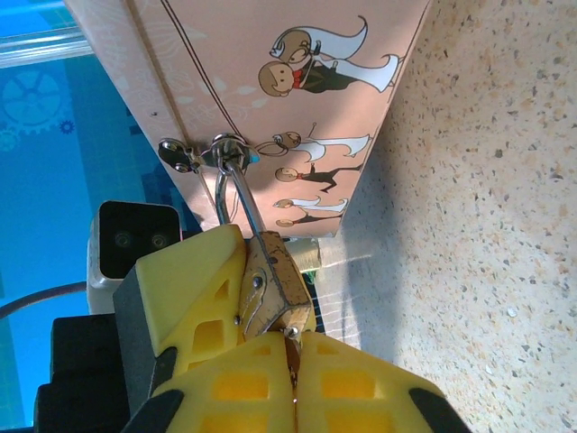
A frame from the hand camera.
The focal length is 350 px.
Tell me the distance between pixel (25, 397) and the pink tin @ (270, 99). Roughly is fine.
~85 cm
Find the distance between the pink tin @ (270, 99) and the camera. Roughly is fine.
Depth: 11 cm.
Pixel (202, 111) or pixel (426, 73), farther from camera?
Pixel (426, 73) is more distant.
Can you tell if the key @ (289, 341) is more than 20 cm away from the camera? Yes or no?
no
